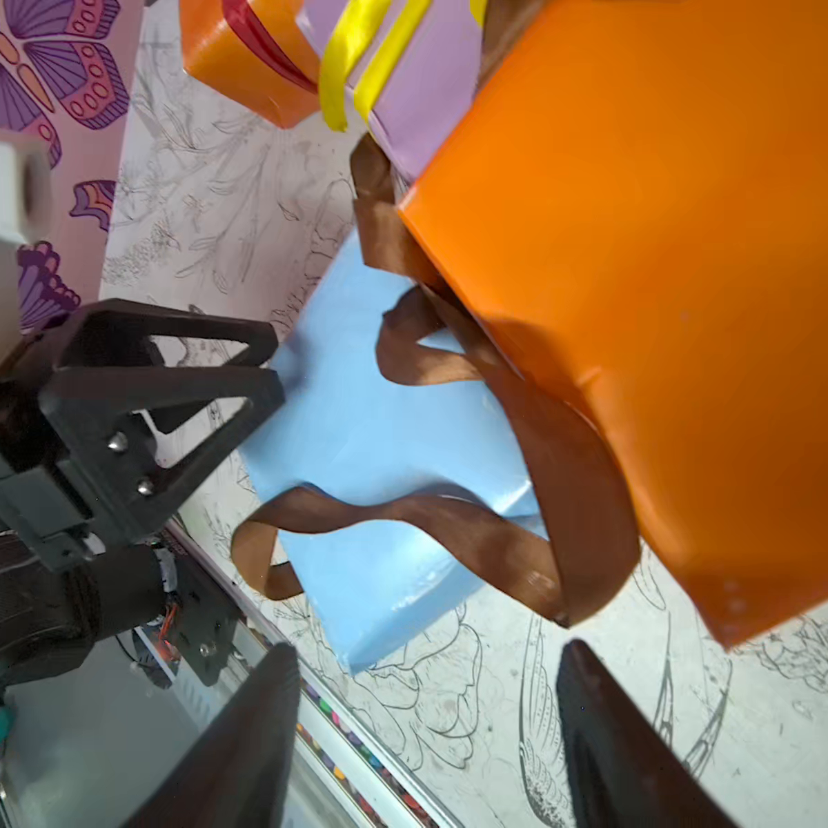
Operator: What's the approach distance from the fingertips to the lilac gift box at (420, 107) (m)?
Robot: around 0.145 m
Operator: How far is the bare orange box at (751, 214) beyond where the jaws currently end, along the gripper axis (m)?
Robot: around 0.039 m
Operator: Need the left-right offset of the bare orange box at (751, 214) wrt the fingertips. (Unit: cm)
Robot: 6.6 cm right
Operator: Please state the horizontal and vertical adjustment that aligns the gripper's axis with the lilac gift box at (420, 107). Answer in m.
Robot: 0.003 m left, then 0.103 m up
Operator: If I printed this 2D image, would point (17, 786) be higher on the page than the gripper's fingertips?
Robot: no
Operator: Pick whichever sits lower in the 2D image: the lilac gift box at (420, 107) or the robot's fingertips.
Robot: the robot's fingertips
